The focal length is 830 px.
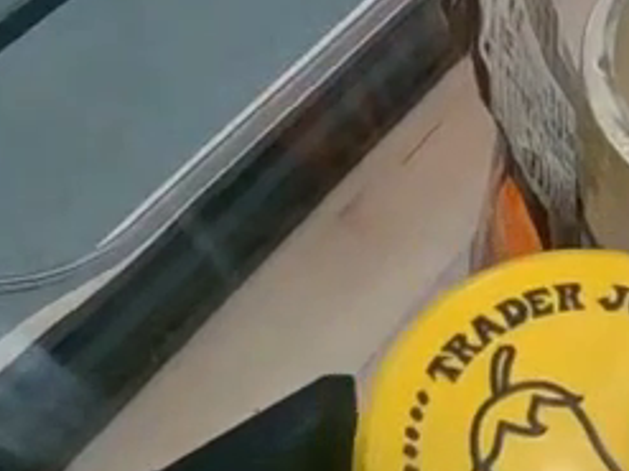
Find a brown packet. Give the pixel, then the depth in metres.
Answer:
[510, 19], 0.133 metres

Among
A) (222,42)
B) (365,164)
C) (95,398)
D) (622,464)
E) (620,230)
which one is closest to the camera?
(622,464)

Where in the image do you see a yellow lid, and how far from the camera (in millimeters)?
(586, 469), 74 millimeters

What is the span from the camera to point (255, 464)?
0.080 metres

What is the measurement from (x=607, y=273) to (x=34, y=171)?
1.587 meters

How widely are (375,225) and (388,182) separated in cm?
1.5

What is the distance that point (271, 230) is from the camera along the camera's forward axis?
0.246m

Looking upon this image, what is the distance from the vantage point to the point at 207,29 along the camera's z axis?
5.536ft

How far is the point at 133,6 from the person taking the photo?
1.778 meters

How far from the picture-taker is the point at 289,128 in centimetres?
24.9

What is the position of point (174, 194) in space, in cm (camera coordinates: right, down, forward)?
(-3.7, -1.1, 24.8)

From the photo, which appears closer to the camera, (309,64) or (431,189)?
(431,189)

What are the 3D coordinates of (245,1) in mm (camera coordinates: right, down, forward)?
(-123, -458, 1710)

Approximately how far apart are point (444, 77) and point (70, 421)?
0.147 metres

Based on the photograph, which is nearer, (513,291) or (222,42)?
(513,291)

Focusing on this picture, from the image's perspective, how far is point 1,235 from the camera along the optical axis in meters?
1.527

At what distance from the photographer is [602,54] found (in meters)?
0.100

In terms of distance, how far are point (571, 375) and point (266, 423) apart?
0.033 metres

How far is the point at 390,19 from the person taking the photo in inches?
10.35
